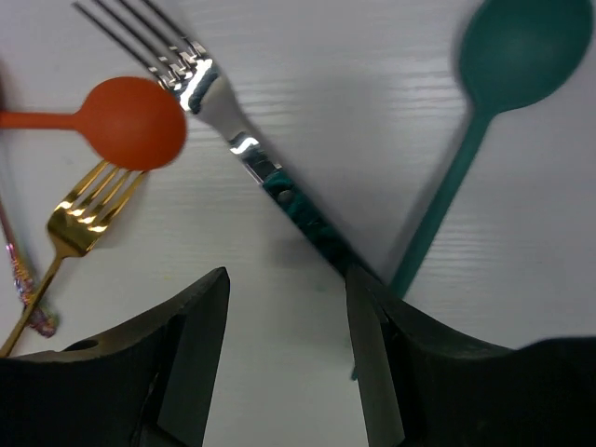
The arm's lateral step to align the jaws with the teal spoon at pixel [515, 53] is 0.085 m right.
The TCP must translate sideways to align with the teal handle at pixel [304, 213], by 0.007 m right.
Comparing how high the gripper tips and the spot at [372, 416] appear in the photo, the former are higher.
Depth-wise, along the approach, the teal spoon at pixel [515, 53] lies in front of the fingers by 0.053 m.
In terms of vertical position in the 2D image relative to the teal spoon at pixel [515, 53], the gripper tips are further down.
